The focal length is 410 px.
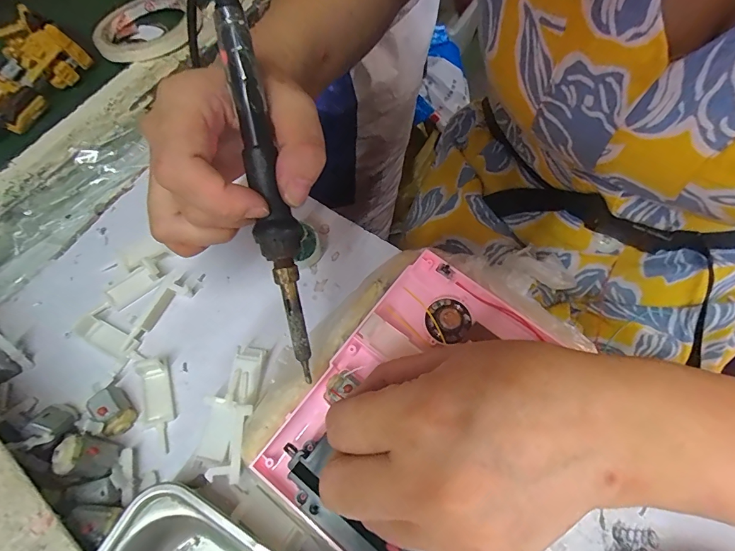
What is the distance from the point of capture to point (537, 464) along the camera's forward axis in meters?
0.140

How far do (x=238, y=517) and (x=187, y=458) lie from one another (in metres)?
0.050

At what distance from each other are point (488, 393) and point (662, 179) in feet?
0.558

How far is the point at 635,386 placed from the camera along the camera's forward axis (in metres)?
0.154

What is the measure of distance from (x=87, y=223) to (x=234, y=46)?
0.717 ft

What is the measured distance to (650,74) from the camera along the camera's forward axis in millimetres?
188

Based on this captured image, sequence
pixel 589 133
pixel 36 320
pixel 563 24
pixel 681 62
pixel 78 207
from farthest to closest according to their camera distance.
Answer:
pixel 78 207, pixel 36 320, pixel 589 133, pixel 563 24, pixel 681 62

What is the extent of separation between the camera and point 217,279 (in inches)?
11.90

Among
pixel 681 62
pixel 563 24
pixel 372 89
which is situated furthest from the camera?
pixel 372 89

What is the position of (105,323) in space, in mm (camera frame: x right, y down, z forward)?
(-184, 33, 287)

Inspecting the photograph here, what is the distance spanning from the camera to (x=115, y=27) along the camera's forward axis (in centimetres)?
39.8

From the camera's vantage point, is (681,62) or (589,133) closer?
(681,62)

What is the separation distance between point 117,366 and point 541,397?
26.3 cm

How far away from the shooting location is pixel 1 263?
0.990 feet

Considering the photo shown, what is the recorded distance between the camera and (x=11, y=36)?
14.20 inches

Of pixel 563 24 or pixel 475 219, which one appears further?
pixel 475 219

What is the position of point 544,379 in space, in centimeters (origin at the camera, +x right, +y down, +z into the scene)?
(6.6, 3.8, 15.1)

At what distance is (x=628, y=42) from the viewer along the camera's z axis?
184mm

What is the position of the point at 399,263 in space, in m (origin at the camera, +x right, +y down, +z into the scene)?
(0.021, -0.008, 0.267)

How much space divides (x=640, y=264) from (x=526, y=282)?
0.142 meters

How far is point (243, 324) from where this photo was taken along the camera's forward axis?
292 mm

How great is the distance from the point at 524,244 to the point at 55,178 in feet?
1.293

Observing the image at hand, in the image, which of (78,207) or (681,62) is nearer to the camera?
(681,62)
